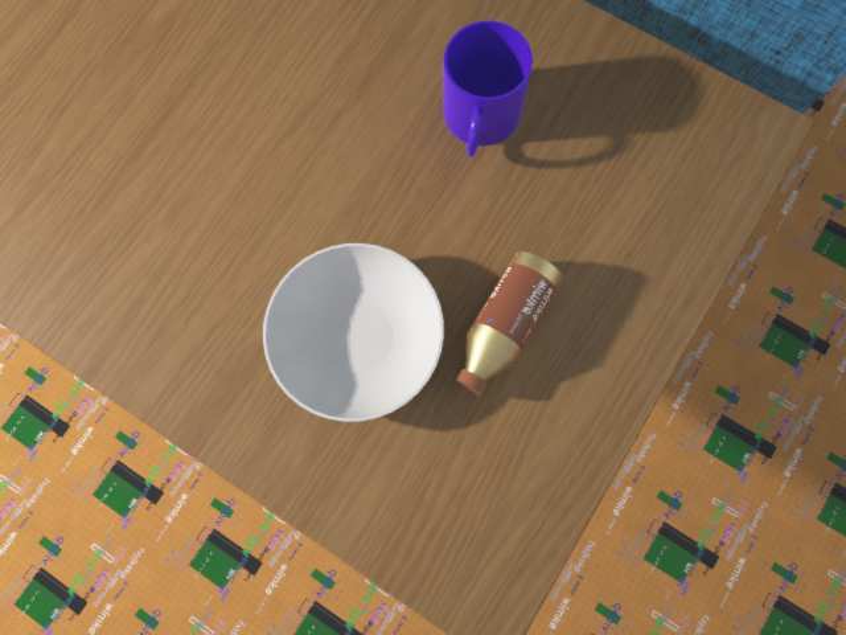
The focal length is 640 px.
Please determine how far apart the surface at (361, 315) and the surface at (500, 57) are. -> About 0.33m
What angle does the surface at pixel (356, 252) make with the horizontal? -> About 66 deg
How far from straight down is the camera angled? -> About 12 deg
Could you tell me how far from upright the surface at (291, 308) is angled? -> About 44 deg
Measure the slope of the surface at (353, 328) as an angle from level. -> About 0 deg
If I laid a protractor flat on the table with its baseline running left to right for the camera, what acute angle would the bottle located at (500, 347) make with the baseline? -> About 59 deg
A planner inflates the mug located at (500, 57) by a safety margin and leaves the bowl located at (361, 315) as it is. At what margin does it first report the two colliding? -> About 0.13m
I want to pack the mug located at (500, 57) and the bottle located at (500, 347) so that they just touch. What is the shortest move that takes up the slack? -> About 0.12m
